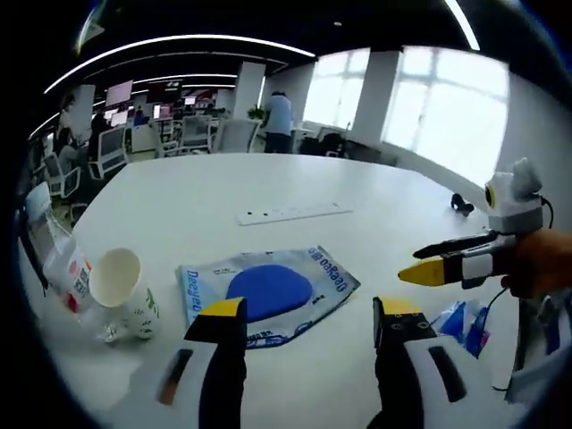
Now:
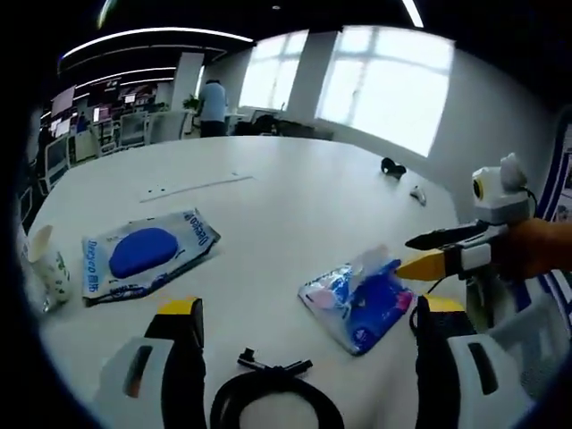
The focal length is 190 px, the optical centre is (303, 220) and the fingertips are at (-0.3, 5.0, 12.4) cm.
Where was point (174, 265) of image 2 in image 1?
[316, 313]
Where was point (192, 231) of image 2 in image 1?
[326, 275]
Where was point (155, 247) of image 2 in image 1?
[286, 289]
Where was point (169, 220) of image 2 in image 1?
[293, 257]
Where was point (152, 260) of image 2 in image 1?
[286, 305]
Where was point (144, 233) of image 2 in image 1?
[266, 271]
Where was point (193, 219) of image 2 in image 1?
[323, 260]
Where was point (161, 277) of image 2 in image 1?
[304, 325]
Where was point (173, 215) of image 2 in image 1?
[297, 253]
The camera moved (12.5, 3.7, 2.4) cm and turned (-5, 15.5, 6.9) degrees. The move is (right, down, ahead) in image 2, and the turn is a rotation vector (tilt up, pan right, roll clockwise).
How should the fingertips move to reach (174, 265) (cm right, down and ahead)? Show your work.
Match in image 1: (316, 313)
Lens distortion: too large to triangulate
Depth by eye ≈ 18.2 cm
Right of the camera ≈ -15.3 cm
Down from the camera ≈ 5.4 cm
From the fingertips = (right, down, depth) - fingertips = (-15.3, 5.4, 18.2) - (-0.3, 5.0, 12.4) = (-15.0, 0.4, 5.8) cm
Between the fingers? no
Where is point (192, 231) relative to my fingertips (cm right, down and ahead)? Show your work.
Match in image 1: (326, 275)
Lens distortion: too large to triangulate
Depth by eye ≈ 23.4 cm
Right of the camera ≈ -15.7 cm
Down from the camera ≈ 1.7 cm
From the fingertips = (right, down, depth) - fingertips = (-15.7, 1.7, 23.4) - (-0.3, 5.0, 12.4) = (-15.4, -3.3, 11.0) cm
Between the fingers? no
